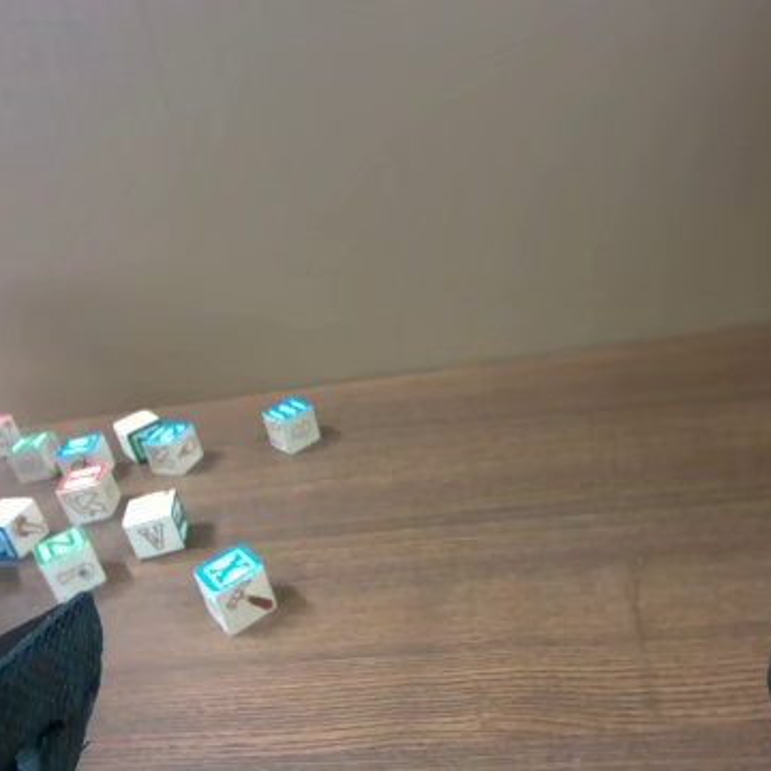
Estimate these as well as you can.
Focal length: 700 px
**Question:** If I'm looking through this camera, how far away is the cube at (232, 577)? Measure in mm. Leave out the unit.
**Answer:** 362

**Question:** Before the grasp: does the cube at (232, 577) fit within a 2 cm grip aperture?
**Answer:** no

